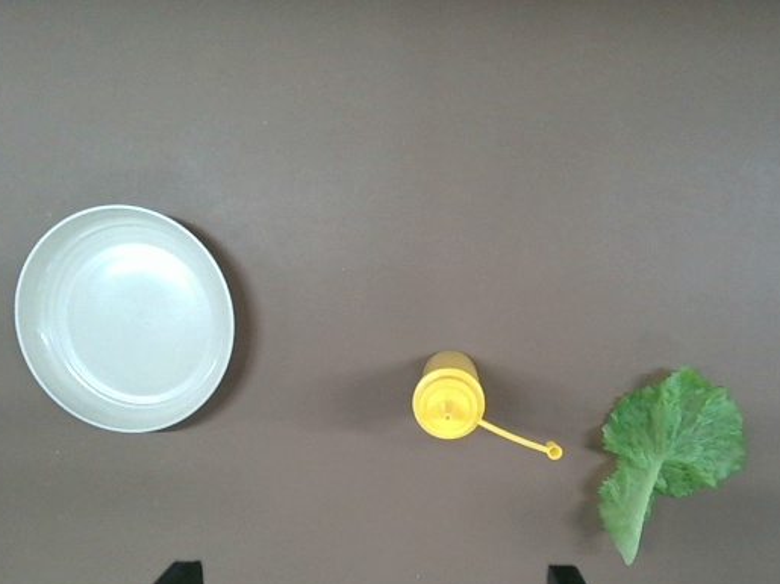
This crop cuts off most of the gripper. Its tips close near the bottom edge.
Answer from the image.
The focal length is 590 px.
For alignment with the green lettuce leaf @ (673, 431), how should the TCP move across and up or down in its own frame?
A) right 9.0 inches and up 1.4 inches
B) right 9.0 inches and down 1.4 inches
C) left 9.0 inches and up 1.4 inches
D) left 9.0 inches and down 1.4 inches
B) right 9.0 inches and down 1.4 inches

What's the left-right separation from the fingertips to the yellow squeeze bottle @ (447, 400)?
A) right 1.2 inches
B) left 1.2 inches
A) right 1.2 inches

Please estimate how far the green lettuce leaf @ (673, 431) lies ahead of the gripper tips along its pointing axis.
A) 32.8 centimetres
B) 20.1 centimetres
A) 32.8 centimetres

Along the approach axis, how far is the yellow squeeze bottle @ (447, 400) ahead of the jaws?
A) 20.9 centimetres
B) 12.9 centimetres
A) 20.9 centimetres

